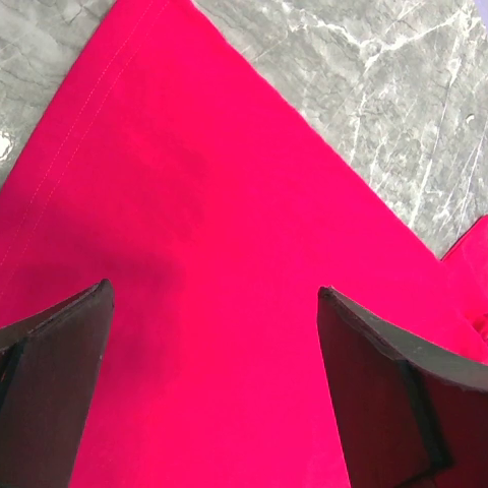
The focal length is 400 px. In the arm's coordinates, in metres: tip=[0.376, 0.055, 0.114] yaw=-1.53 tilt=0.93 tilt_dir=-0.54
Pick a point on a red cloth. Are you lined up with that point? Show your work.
Red cloth: at (168, 178)
Where the gripper would land if lowered straight down: (116, 256)
Offset right in the picture ~ 0.032 m
Offset up in the picture ~ 0.045 m
Picture right, in the arm's axes = (cos(yaw), sin(yaw)) = (cos(-1.53), sin(-1.53)) = (0.041, -0.999)
Picture up, in the arm's axes = (-sin(yaw), cos(yaw)) = (0.999, 0.041)
Move = offset right * picture right + offset up * picture up = 0.032 * (0.041, -0.999) + 0.045 * (0.999, 0.041) = (0.046, -0.030) m
Target = tip + move = (0.376, 0.055) + (0.046, -0.030) = (0.422, 0.025) m
Length of the move = sqrt(0.046**2 + (-0.030)**2) = 0.055 m
Lined up (within 0.02 m)? 0.055 >= 0.02, so no
